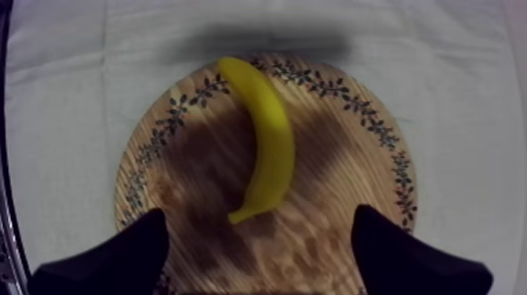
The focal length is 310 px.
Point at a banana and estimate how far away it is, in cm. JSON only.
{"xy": [270, 183], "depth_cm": 25.9}
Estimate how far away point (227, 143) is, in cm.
27.9
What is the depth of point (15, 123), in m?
0.247
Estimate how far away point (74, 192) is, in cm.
26.0
